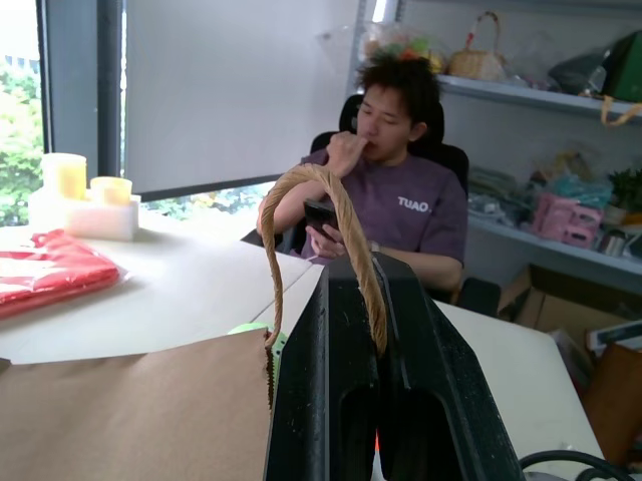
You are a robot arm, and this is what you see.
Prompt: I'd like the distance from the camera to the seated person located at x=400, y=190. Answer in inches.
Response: Approx. 40.1 inches

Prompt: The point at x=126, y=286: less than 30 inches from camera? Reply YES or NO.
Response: YES

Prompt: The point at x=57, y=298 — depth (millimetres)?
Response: Approx. 441 millimetres

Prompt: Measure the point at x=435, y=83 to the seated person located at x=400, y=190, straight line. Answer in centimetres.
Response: Approx. 29.8 centimetres

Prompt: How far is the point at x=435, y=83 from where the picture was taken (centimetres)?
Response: Approx. 102.3 centimetres

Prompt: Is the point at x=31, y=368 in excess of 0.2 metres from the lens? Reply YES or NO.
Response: YES

